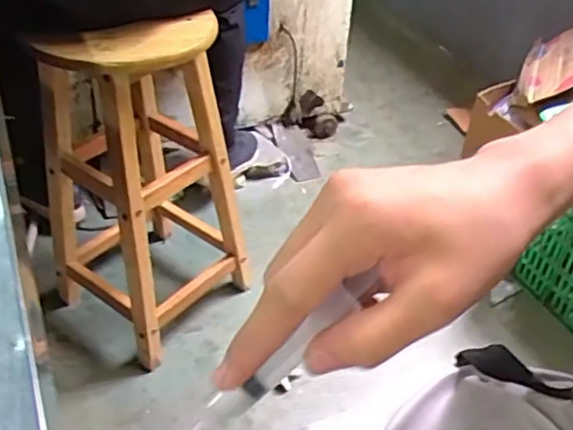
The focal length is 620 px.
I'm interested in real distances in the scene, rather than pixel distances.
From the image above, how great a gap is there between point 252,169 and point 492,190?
1392 millimetres

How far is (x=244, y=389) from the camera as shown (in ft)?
0.860

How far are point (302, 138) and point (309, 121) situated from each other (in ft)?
0.229

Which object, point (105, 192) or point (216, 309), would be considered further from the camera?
point (216, 309)

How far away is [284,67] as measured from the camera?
1.685 m

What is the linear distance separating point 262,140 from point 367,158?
335 millimetres

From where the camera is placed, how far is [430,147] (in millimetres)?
1796

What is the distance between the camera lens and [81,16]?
0.886 m

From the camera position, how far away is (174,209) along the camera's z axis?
134.8cm

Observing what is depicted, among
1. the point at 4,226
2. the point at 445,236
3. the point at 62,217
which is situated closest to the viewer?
the point at 445,236

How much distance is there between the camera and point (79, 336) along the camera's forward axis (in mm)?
1249

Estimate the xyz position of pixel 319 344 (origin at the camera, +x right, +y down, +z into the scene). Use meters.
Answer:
(0.014, 0.055, 0.262)

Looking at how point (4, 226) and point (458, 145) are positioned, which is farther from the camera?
point (458, 145)

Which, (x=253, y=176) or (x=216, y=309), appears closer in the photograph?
(x=216, y=309)

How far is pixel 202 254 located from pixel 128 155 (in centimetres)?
56.3

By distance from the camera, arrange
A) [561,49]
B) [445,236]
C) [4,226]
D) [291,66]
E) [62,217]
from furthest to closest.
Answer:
1. [291,66]
2. [561,49]
3. [62,217]
4. [4,226]
5. [445,236]

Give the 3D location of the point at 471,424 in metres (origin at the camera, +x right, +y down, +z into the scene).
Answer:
(0.103, 0.117, 0.344)

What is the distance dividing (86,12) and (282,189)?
0.859 metres

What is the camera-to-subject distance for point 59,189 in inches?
46.05

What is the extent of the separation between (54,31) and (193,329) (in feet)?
2.080

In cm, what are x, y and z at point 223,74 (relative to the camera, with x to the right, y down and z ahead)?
(-15.4, -34.3, 152.9)

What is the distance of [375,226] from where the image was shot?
0.815ft

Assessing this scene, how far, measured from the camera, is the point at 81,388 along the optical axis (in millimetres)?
1159
